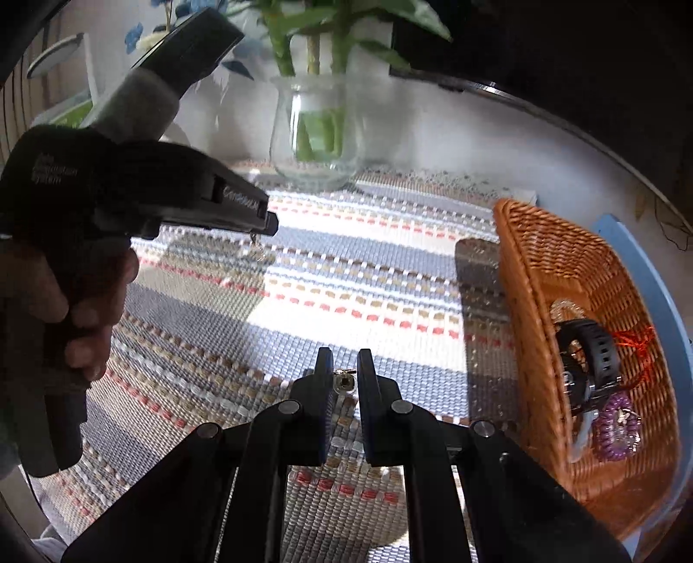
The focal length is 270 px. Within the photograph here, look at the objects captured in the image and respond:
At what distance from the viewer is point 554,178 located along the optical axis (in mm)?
296

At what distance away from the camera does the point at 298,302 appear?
214 mm

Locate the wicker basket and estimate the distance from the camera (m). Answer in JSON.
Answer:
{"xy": [559, 260], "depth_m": 0.221}

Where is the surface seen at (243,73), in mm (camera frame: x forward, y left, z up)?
(286, 157, 330)

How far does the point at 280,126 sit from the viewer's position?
280 mm

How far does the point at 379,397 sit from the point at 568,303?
221 mm

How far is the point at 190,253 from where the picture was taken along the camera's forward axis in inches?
9.96

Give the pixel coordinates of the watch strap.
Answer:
(602, 351)

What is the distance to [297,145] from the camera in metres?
0.30

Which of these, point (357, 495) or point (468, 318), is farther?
point (468, 318)

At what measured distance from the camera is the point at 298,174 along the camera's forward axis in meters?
0.32

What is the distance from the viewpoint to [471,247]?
26.8cm

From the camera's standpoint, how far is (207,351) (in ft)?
0.59

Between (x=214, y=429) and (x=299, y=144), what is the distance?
1.062 ft

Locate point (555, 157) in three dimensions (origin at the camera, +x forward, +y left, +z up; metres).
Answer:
(0.272, -0.318, 0.198)

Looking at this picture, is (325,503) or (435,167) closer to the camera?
(325,503)

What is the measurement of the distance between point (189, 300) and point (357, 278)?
0.505 feet

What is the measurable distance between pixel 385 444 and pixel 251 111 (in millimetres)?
479

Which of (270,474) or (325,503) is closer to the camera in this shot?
(270,474)
